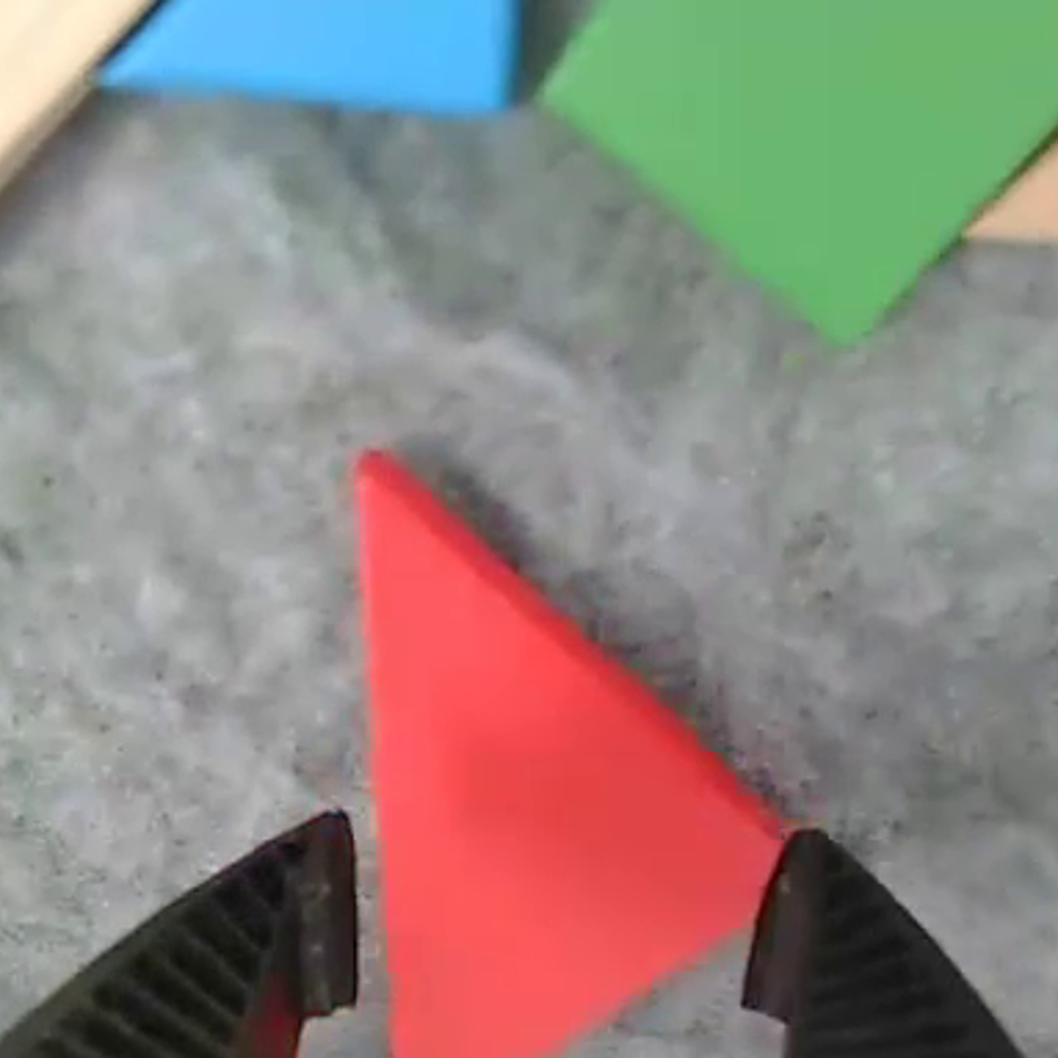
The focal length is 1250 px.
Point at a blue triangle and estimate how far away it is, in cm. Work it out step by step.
Position in the image: (435, 56)
Endpoints: (111, 58), (515, 58)
Size in pixels = 515 - 111 = 404 px
Real size ≈ 3.5 cm
Distance = focal length * real size / size in pixels = 1250 * 3.5 / 404 = 10.8 cm
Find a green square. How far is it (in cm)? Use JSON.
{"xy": [827, 136], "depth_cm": 10.8}
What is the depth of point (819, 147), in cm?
10.9
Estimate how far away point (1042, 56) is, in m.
0.105
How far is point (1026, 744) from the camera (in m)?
0.147
